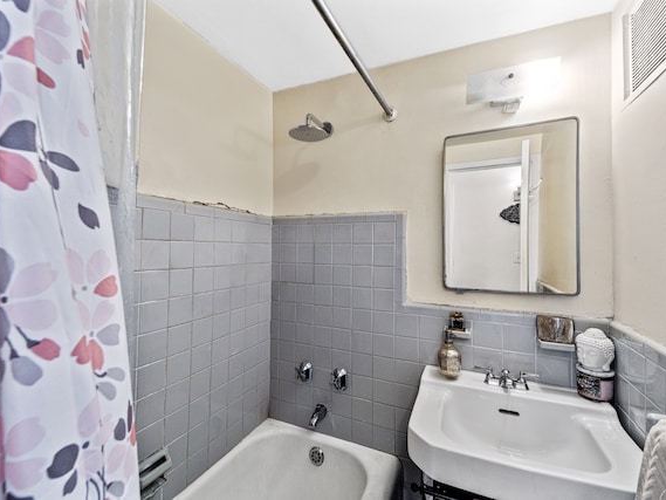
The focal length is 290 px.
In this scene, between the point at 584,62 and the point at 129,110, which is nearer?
the point at 129,110

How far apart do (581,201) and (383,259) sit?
0.76 meters

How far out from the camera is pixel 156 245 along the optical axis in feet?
3.30

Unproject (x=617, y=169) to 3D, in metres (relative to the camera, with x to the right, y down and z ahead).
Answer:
(0.96, -0.27, 0.99)

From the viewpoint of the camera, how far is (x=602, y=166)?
103cm

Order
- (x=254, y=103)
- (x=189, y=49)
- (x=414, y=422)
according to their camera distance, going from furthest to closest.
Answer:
1. (x=254, y=103)
2. (x=189, y=49)
3. (x=414, y=422)

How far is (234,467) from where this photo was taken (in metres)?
1.26

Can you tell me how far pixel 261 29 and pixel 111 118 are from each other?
3.09 ft

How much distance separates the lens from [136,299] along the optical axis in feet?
3.08

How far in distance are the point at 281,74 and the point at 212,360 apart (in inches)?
54.2

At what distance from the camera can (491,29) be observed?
44.7 inches

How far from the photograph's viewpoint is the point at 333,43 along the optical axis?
1.23 m

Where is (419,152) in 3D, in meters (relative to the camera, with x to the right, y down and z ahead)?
(0.38, -0.43, 1.29)

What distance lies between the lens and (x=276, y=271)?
157cm

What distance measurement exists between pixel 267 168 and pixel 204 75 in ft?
1.61

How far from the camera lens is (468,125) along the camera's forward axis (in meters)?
1.21

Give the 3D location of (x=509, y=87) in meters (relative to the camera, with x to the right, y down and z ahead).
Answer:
(0.66, -0.61, 1.08)

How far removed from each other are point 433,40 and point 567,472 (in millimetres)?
1493

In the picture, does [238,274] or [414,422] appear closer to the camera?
[414,422]

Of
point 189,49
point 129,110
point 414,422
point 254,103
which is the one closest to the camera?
point 129,110

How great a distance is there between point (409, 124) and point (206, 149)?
0.89 m

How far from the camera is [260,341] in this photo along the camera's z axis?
1498mm
